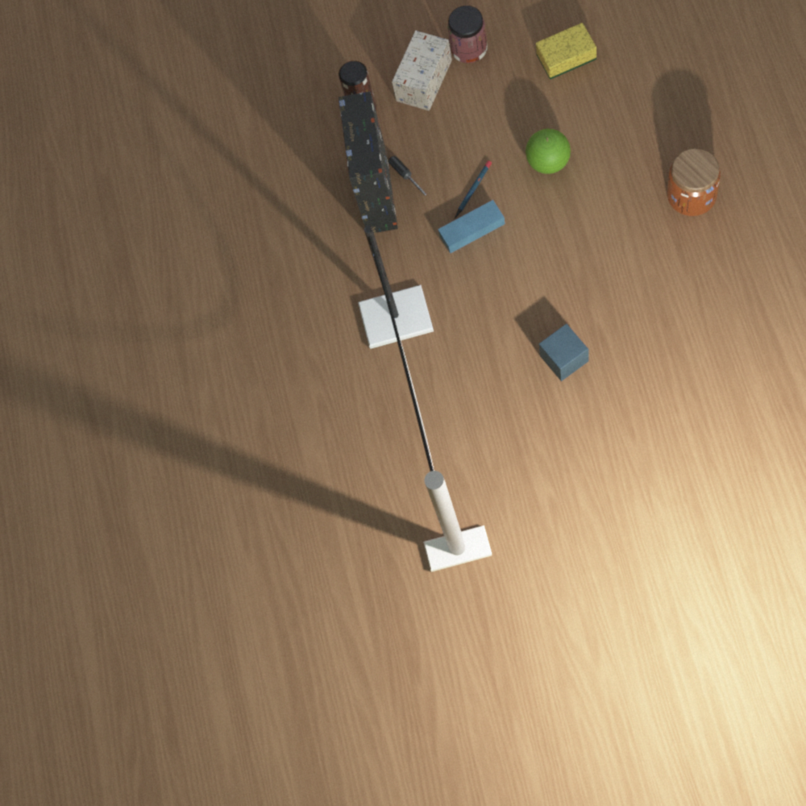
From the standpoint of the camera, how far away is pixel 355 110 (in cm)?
257.9

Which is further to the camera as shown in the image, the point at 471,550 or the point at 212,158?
the point at 212,158

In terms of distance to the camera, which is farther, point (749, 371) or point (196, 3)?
point (196, 3)

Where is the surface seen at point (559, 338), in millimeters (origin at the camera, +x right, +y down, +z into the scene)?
(271, -111, 2553)

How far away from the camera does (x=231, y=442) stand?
262.6 cm

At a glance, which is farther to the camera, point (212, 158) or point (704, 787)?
point (212, 158)

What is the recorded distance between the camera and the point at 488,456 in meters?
2.560

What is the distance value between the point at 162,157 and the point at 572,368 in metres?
0.904

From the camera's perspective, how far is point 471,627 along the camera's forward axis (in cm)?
246.2

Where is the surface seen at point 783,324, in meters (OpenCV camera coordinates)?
(0.664, -0.137, 2.578)

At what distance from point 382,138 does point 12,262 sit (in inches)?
29.18

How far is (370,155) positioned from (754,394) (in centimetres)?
77.8

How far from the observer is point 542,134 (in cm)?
267.9

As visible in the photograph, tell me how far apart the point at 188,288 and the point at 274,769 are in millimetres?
892

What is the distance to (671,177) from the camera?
2607mm

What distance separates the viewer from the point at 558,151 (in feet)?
8.757

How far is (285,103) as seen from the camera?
285.2 centimetres

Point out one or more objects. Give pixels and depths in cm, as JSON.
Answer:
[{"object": "jar", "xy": [467, 34], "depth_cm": 274.3}]
